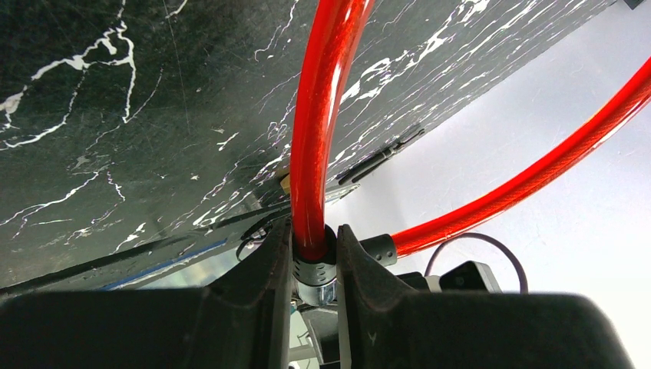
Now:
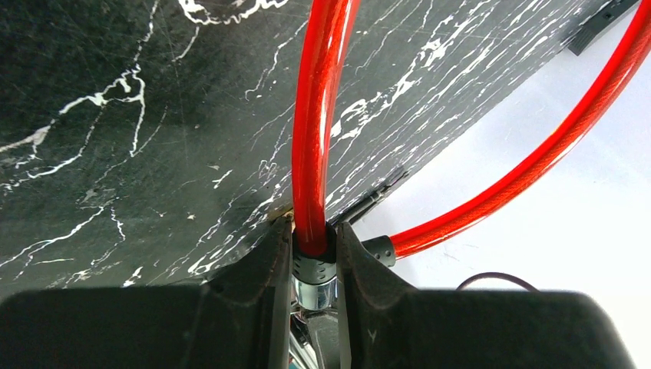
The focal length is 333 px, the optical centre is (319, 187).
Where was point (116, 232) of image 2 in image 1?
[115, 194]
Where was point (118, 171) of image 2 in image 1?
[111, 138]
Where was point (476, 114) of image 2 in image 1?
[505, 71]
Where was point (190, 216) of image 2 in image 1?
[194, 177]
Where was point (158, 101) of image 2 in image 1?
[152, 64]
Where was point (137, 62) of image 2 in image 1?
[121, 19]
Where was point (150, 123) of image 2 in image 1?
[143, 87]
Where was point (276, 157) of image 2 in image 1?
[287, 119]
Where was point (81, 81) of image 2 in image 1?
[54, 42]
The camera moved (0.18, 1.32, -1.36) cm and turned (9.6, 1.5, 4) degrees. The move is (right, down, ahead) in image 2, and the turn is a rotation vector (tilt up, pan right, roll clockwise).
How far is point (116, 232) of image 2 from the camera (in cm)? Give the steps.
Same point in image 1: (115, 194)
Lens distortion: small
Corrected for the turn = (115, 194) rotated by (-9.6, -1.5, -4) degrees = (101, 266)
Shift in y = 266 - 232 = 34 px
Pixels from centre = 266 - 187 = 79 px
Depth = (focal length * move down - pixels from centre * move ahead) / shift = (333 * 1.32 - 79 * (-1.36)) / 34 = (439.56 - (-107.44)) / 34 = 547 / 34 = 16.1 cm
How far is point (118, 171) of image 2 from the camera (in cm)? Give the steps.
Same point in image 1: (111, 138)
Lens distortion: small
Corrected for the turn = (111, 138) rotated by (-9.6, -1.5, -4) degrees = (99, 209)
Shift in y = 209 - 171 = 38 px
Pixels from centre = 209 - 187 = 22 px
Depth = (focal length * move down - pixels from centre * move ahead) / shift = (333 * 1.32 - 22 * (-1.36)) / 38 = (439.56 - (-29.92)) / 38 = 469.48 / 38 = 12.4 cm
